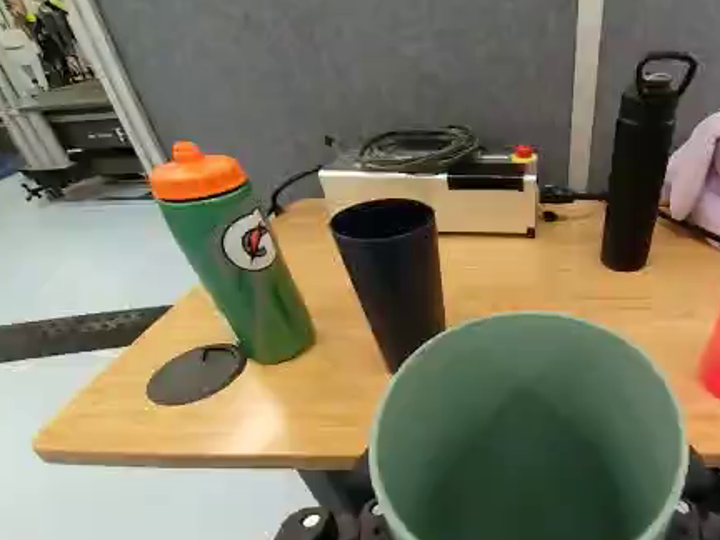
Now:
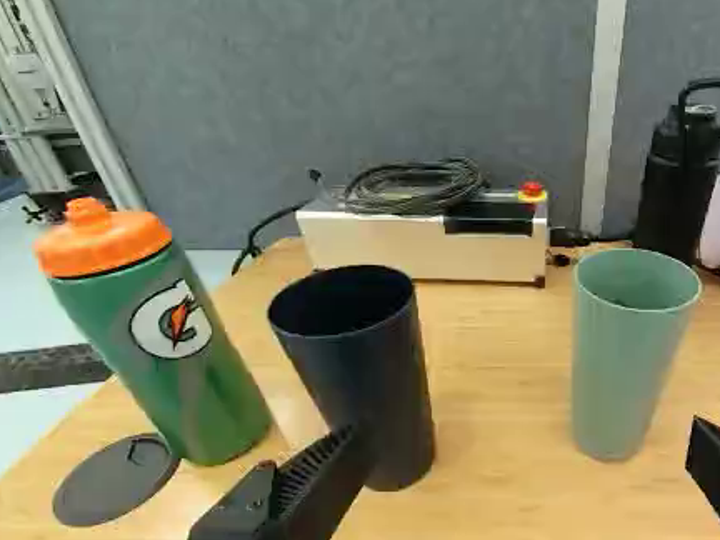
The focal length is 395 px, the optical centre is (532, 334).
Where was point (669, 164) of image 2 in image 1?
[631, 123]
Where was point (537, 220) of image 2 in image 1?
[527, 177]
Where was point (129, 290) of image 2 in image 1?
[219, 215]
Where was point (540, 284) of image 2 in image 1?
[531, 235]
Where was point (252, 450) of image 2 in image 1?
[301, 355]
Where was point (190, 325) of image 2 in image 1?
[262, 245]
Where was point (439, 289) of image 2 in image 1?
[445, 239]
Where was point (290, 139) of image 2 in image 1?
[305, 108]
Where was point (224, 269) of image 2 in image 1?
hidden
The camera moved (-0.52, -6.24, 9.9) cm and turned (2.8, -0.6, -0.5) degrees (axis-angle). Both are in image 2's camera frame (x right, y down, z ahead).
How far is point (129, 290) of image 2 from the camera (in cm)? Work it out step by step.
In image 1: (219, 215)
Lens distortion: too large to triangulate
Depth ≈ 24.9 cm
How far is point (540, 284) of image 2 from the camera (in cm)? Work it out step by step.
In image 1: (531, 235)
Lens distortion: small
Without the rotation = (531, 235) rotated by (-2.8, 0.6, 0.5) degrees = (536, 255)
Disparity in y = 255 - 284 = -29 px
Pixels from centre = 255 - 334 = -79 px
Depth = (focal length × move down - pixels from centre × move ahead) / disparity = (395 × (-6.24) - (-79) × 9.9) / (-29) = (-2464.8 - (-782.1)) / (-29) = -1682.7 / (-29) = 58.0 cm
